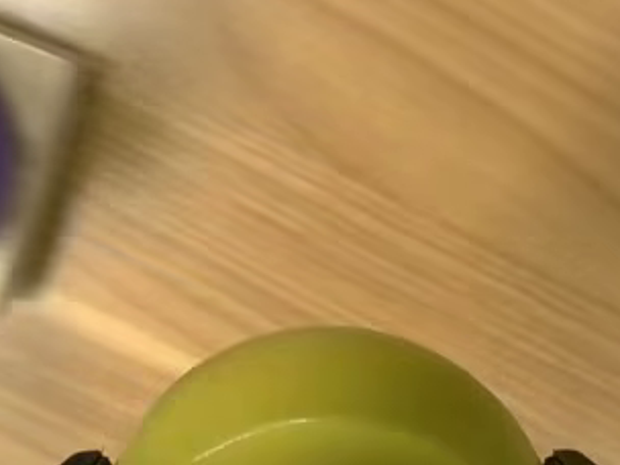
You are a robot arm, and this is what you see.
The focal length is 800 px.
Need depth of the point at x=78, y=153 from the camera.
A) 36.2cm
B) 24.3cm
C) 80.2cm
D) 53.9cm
B) 24.3cm
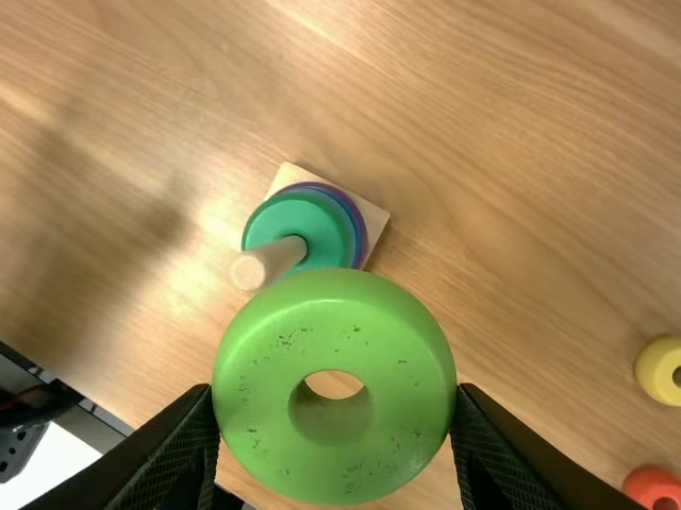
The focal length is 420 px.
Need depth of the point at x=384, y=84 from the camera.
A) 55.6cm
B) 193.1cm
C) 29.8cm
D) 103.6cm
C) 29.8cm
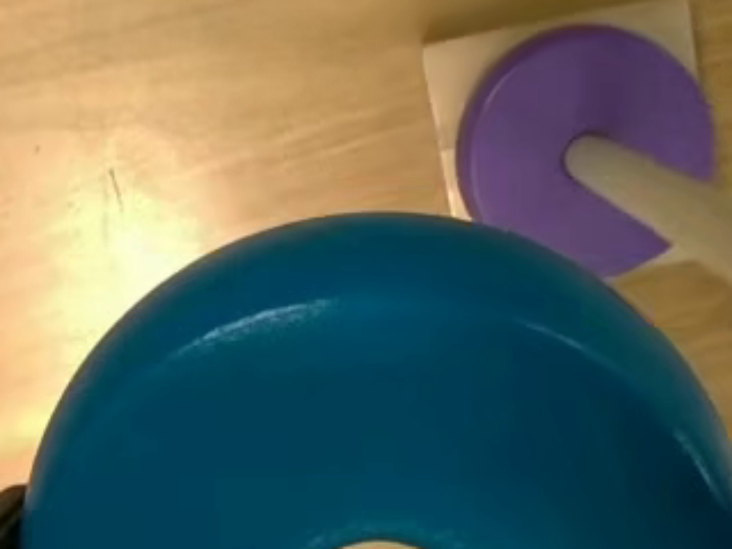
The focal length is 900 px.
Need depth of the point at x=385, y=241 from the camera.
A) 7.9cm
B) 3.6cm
A) 7.9cm
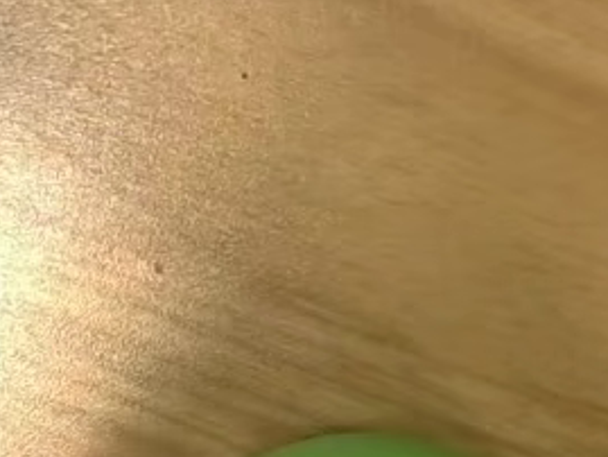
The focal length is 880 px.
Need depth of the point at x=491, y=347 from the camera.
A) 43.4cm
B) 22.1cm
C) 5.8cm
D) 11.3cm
D) 11.3cm
